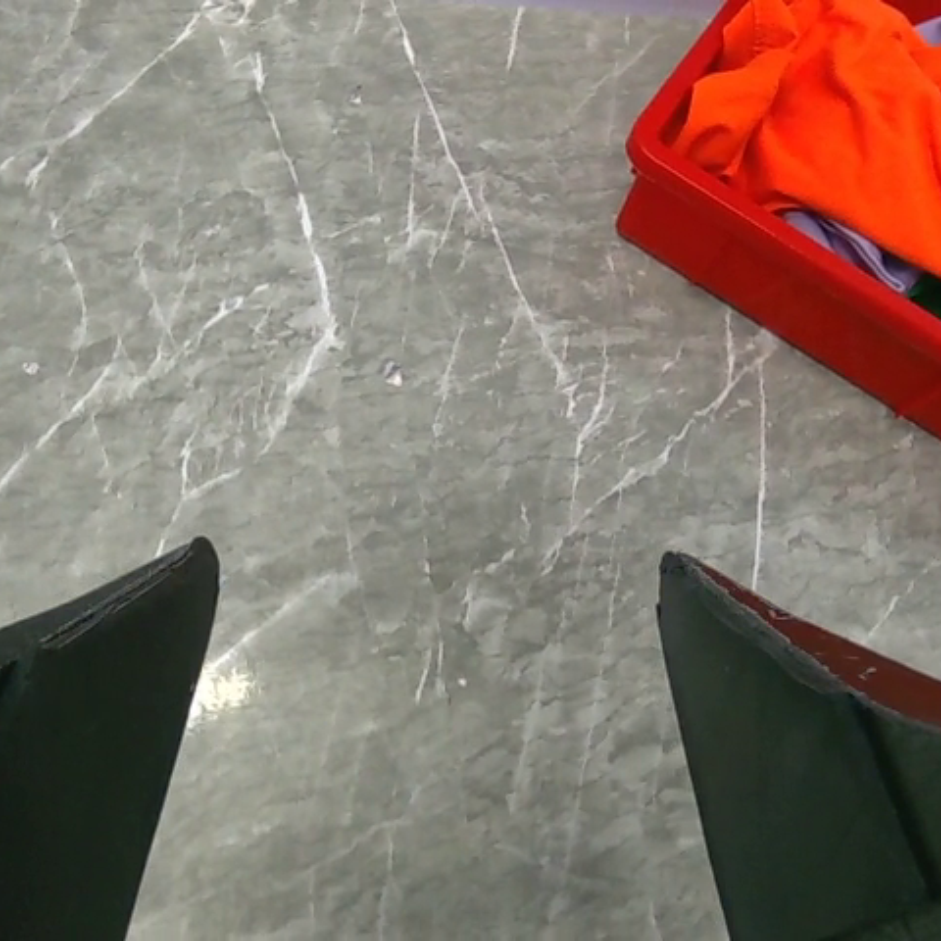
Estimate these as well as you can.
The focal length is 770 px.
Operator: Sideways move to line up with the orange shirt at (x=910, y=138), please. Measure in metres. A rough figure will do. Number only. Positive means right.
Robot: 0.24
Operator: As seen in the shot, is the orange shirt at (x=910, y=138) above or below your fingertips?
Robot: above
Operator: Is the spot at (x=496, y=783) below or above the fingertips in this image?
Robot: below
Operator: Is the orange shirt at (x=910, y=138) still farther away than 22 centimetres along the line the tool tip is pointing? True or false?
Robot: true
